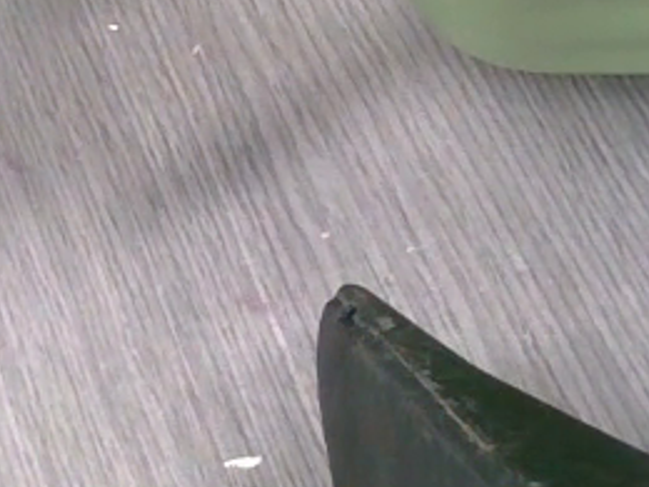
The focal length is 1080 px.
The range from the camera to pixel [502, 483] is 8.5 cm.
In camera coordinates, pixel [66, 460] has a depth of 25.3 cm.
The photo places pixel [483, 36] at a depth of 20.7 cm.
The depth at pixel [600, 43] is 19.9 cm.
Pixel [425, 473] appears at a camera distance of 10.2 cm.
